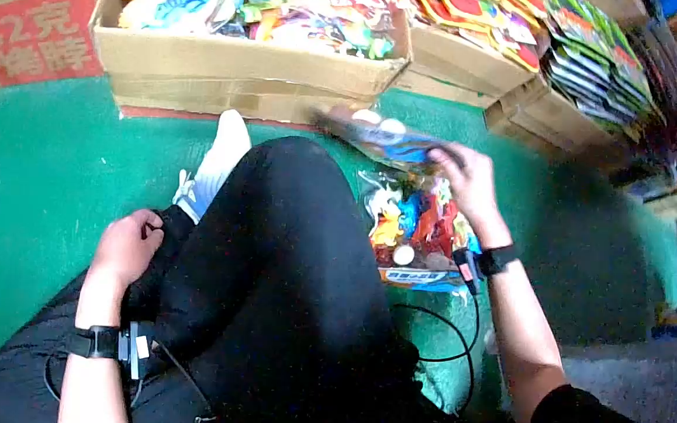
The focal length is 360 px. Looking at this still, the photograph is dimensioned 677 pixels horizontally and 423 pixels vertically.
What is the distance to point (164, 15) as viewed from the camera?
1.512ft

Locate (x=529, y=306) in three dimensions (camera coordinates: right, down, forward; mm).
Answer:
(269, 114, 432)

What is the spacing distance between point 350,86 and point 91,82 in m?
0.538

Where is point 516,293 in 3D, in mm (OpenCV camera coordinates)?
(246, 98, 437)

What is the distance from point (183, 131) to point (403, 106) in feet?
1.686

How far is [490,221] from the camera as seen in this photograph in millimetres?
469

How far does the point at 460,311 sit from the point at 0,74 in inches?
44.64

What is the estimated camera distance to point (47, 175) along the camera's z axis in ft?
1.649

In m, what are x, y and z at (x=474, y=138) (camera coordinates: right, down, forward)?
(0.391, -0.215, 0.958)

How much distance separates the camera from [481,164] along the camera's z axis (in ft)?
1.557

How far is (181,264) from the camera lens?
0.472m

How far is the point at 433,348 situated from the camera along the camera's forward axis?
681 millimetres

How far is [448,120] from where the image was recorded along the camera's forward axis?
0.929 m

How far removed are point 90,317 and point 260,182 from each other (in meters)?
0.272

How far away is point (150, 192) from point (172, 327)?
28.2 centimetres

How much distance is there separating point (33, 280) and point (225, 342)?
0.383 metres

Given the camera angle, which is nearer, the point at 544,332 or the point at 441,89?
the point at 544,332

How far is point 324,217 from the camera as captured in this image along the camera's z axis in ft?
1.544

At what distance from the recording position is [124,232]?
37.8cm
